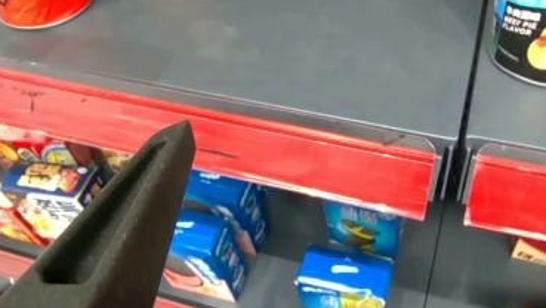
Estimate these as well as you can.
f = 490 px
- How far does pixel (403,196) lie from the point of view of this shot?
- Roughly 26.5 centimetres
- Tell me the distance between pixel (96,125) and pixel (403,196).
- Roughly 20.1 centimetres
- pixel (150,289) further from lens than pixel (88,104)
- Nope
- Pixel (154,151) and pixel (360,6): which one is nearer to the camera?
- Pixel (154,151)
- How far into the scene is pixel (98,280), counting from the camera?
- Roughly 8.0 centimetres
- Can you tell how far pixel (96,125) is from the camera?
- Roughly 33.3 centimetres
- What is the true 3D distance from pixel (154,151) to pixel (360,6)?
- Roughly 25.8 centimetres
